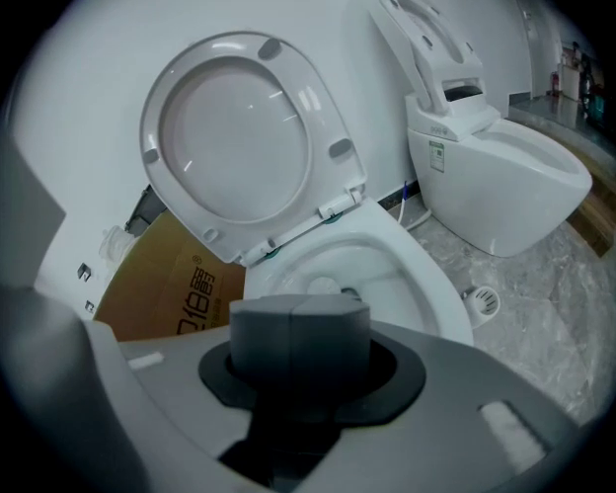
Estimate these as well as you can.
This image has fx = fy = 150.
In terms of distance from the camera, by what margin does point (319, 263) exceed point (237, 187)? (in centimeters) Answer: approx. 11.2 cm
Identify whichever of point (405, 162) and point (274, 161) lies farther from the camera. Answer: point (405, 162)
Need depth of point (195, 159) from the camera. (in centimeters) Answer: approx. 20.4 cm
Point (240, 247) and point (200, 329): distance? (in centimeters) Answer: approx. 26.5 cm
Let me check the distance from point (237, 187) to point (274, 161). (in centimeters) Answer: approx. 8.3 cm
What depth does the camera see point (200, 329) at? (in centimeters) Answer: approx. 32.6 cm
